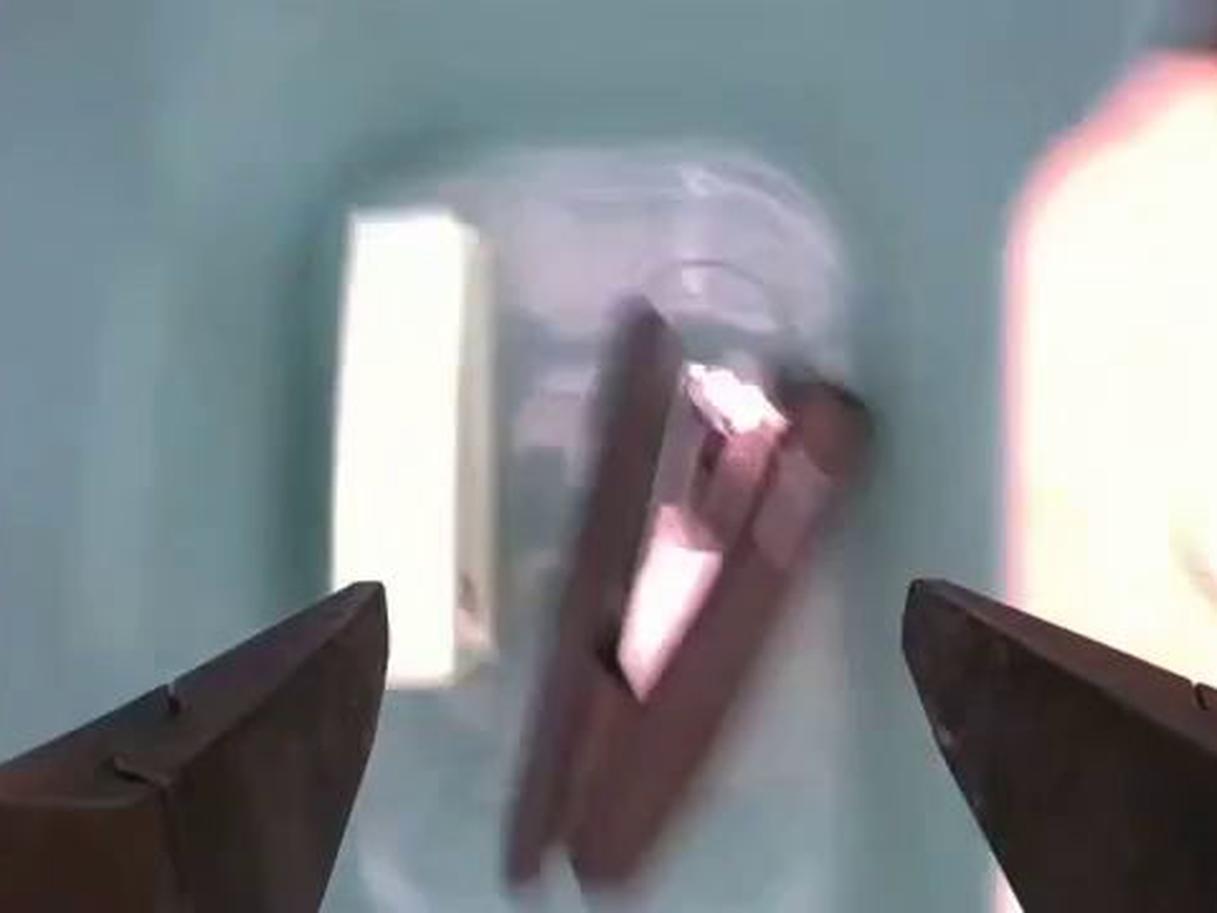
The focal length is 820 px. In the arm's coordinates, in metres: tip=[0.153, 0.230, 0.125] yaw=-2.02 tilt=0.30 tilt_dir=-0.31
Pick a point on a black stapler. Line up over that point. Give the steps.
Black stapler: pixel (726, 460)
Going straight down, the gripper lands at: (624, 517)
Gap right in the image: about 0.025 m
Gap up in the image: about 0.014 m
Image right, in the arm's axes = (cos(yaw), sin(yaw)) = (cos(-2.02), sin(-2.02)) = (-0.434, -0.901)
Image up, in the arm's axes = (-sin(yaw), cos(yaw)) = (0.901, -0.434)
Move = gap right * image right + gap up * image up = 0.025 * (-0.434, -0.901) + 0.014 * (0.901, -0.434) = (0.002, -0.029) m
Goal = tip + move = (0.153, 0.230) + (0.002, -0.029) = (0.155, 0.201) m
Distance to move = sqrt(0.002^2 + (-0.029)^2) = 0.029 m
Lined up to begin with (within 0.02 m)? 0.029 >= 0.02, so no
